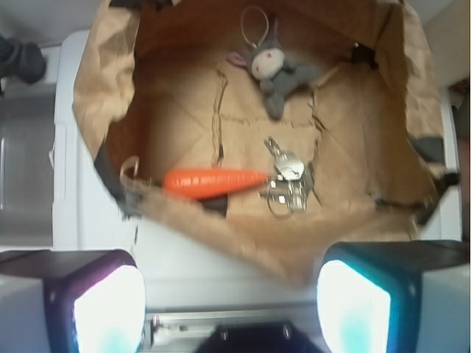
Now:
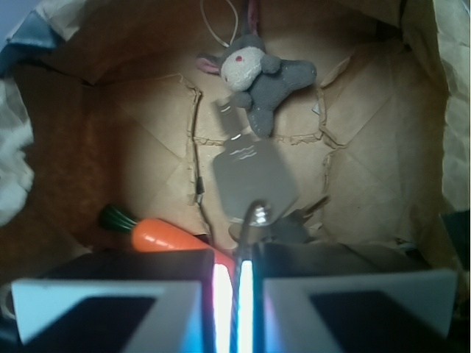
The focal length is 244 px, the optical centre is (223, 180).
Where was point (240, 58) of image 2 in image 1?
[270, 55]
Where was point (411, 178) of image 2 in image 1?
[373, 155]
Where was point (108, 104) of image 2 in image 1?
[144, 77]
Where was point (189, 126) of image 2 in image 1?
[216, 104]
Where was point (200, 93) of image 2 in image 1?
[226, 80]
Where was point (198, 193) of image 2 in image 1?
[220, 157]
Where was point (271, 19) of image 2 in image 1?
[286, 37]
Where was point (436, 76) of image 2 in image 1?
[392, 84]
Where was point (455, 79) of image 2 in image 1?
[413, 67]
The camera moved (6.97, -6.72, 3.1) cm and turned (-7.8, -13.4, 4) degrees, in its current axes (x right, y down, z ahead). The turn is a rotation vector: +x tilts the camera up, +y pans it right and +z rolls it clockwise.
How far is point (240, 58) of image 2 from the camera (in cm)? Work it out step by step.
Same point in image 1: (270, 55)
Lens distortion: small
Corrected for the turn = (270, 55) rotated by (7.8, 13.4, -4) degrees = (329, -8)
Disparity in x = 329 - 240 = 89 px
Pixels from centre = 329 - 223 = 106 px
Depth = (focal length * move right - pixels from centre * move ahead) / disparity = (244 * 6.97 - 106 * 3.1) / 89 = (1700.68 - 328.6) / 89 = 1372.08 / 89 = 15.4 cm
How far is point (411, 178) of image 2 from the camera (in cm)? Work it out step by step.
Same point in image 1: (373, 155)
Lens distortion: too large to triangulate
Estimated depth ≈ 16.5 cm
